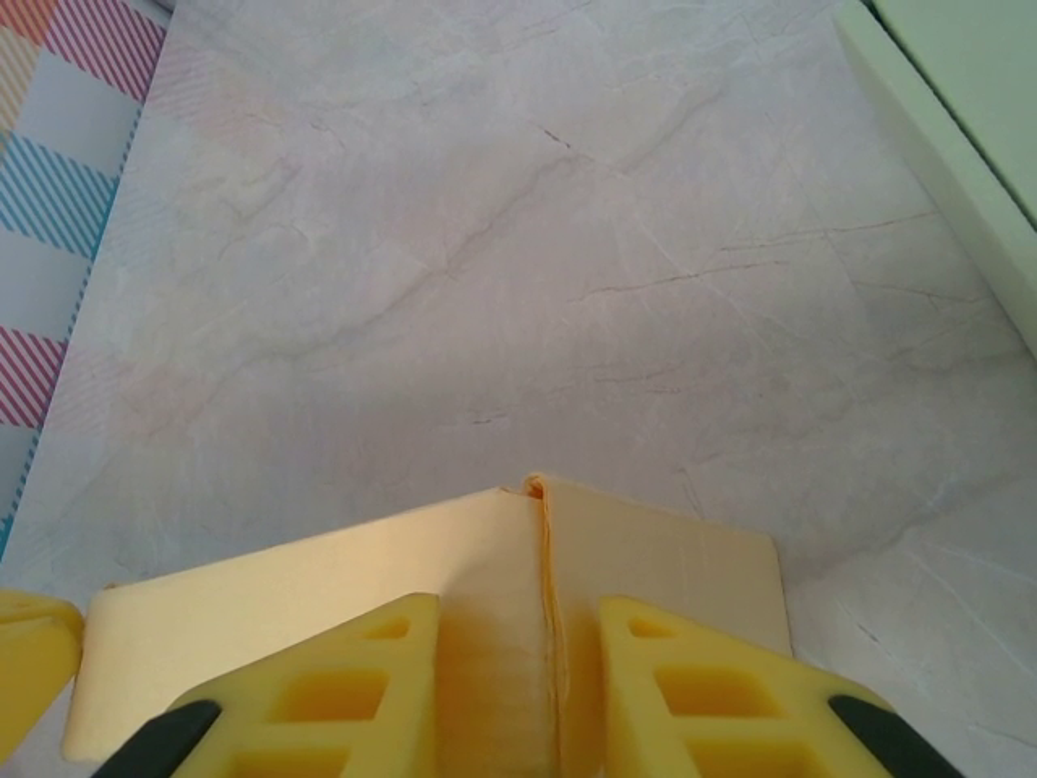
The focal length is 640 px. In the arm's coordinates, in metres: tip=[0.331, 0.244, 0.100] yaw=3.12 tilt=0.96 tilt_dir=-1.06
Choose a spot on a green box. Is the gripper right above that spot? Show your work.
Green box: pixel (964, 81)
Spot straight below the gripper: (521, 631)
Gap right in the image ≈ 0.072 m
Gap up in the image ≈ 0.100 m
Image right, in the arm's axes = (cos(yaw), sin(yaw)) = (cos(3.12), sin(3.12)) = (-1.000, 0.022)
Image up, in the arm's axes = (-sin(yaw), cos(yaw)) = (-0.022, -1.000)
Move = gap right · image right + gap up · image up = 0.072 · (-1.000, 0.022) + 0.100 · (-0.022, -1.000) = (-0.074, -0.098) m
Goal = tip + move = (0.331, 0.244) + (-0.074, -0.098) = (0.257, 0.146) m
Distance to move = √((-0.074)² + (-0.098)²) = 0.123 m
Lined up (within 0.02 m)? 0.123 ≥ 0.02, so no
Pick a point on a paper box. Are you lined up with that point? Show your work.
Paper box: pixel (665, 568)
Spot straight below the gripper: (521, 631)
Gap right in the image ≈ 0.010 m
Gap up in the image ≈ 0.009 m
Image right, in the arm's axes = (cos(yaw), sin(yaw)) = (cos(3.12), sin(3.12)) = (-1.000, 0.022)
Image up, in the arm's axes = (-sin(yaw), cos(yaw)) = (-0.022, -1.000)
Move = gap right · image right + gap up · image up = 0.010 · (-1.000, 0.022) + 0.009 · (-0.022, -1.000) = (-0.010, -0.009) m
Goal = tip + move = (0.331, 0.244) + (-0.010, -0.009) = (0.321, 0.235) m
Distance to move = √((-0.010)² + (-0.009)²) = 0.013 m
Lined up (within 0.02 m)? 0.013 < 0.02, so yes
